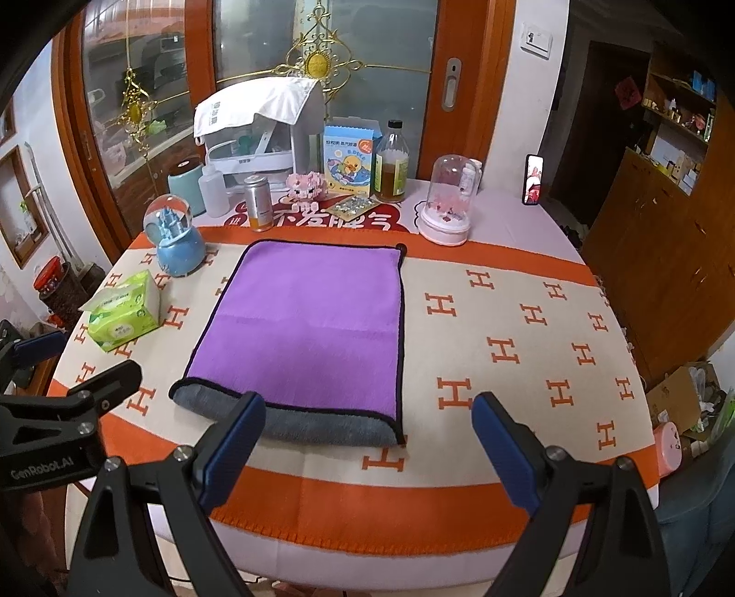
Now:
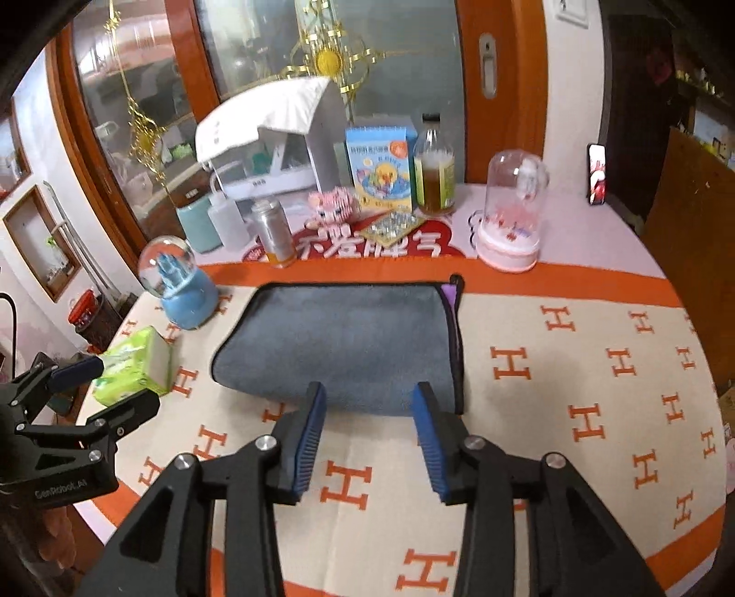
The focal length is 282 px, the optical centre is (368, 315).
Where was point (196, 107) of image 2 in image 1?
[192, 88]
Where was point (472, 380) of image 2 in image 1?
[410, 313]
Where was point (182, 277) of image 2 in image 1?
[180, 229]
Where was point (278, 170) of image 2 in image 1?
[262, 152]
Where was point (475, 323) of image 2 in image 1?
[413, 277]
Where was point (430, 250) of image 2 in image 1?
[381, 226]
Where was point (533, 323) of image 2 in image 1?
[459, 280]
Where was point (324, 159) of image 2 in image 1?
[301, 147]
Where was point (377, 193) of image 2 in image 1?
[343, 179]
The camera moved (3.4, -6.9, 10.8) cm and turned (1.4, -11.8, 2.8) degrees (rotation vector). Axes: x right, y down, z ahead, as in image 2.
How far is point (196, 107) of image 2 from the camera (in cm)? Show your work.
Match in image 1: (192, 88)
Lens distortion: too large to triangulate
Estimated depth ≈ 48.7 cm
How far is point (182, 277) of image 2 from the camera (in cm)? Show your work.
Match in image 1: (180, 229)
Lens distortion: too large to triangulate
Estimated depth ≈ 36.0 cm
